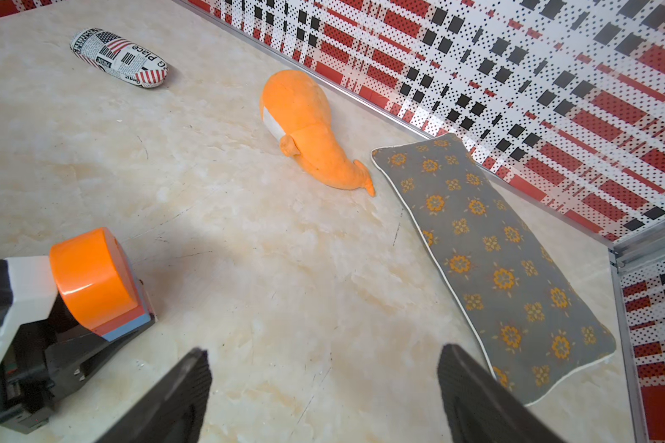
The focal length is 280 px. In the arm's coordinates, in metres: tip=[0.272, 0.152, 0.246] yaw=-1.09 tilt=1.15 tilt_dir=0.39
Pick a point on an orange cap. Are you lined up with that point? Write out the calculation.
Orange cap: pixel (88, 259)
Where the gripper would land if it went straight down: (272, 425)
Error right in the picture ≈ -0.142 m
Error up in the picture ≈ 0.074 m
Picture right, in the arm's axes = (cos(yaw), sin(yaw)) = (cos(-1.09), sin(-1.09)) = (0.462, -0.887)
Picture up, in the arm's axes = (-sin(yaw), cos(yaw)) = (0.887, 0.462)
Move = error right · picture right + error up · picture up = -0.142 · (0.462, -0.887) + 0.074 · (0.887, 0.462) = (0.000, 0.160) m
New position = tip + move = (0.272, 0.152) + (0.000, 0.160) = (0.272, 0.312) m
Length of the move = √(0.000² + 0.160²) = 0.160 m
Lined up (within 0.02 m)? 0.160 ≥ 0.02, so no
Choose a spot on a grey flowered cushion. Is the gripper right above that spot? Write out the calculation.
Grey flowered cushion: pixel (539, 332)
Where the gripper would land if it went straight down: (272, 425)
Error right in the picture ≈ 0.295 m
Error up in the picture ≈ 0.086 m
Picture right, in the arm's axes = (cos(yaw), sin(yaw)) = (cos(-1.09), sin(-1.09)) = (0.462, -0.887)
Picture up, in the arm's axes = (-sin(yaw), cos(yaw)) = (0.887, 0.462)
Move = error right · picture right + error up · picture up = 0.295 · (0.462, -0.887) + 0.086 · (0.887, 0.462) = (0.213, -0.222) m
New position = tip + move = (0.272, 0.152) + (0.213, -0.222) = (0.485, -0.070) m
Length of the move = √(0.213² + (-0.222)²) = 0.308 m
Lined up (within 0.02 m)? 0.308 ≥ 0.02, so no
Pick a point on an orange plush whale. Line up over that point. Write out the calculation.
Orange plush whale: pixel (294, 106)
Where the gripper would land if it went straight down: (272, 425)
Error right in the picture ≈ -0.015 m (measured in the arm's xy plane; from this camera angle, the point appears right of the landing spot)
Error up in the picture ≈ 0.343 m
Picture right, in the arm's axes = (cos(yaw), sin(yaw)) = (cos(-1.09), sin(-1.09)) = (0.462, -0.887)
Picture up, in the arm's axes = (-sin(yaw), cos(yaw)) = (0.887, 0.462)
Move = error right · picture right + error up · picture up = -0.015 · (0.462, -0.887) + 0.343 · (0.887, 0.462) = (0.297, 0.172) m
New position = tip + move = (0.272, 0.152) + (0.297, 0.172) = (0.569, 0.324) m
Length of the move = √(0.297² + 0.172²) = 0.343 m
Lined up before the move (within 0.02 m)? 0.343 ≥ 0.02, so no
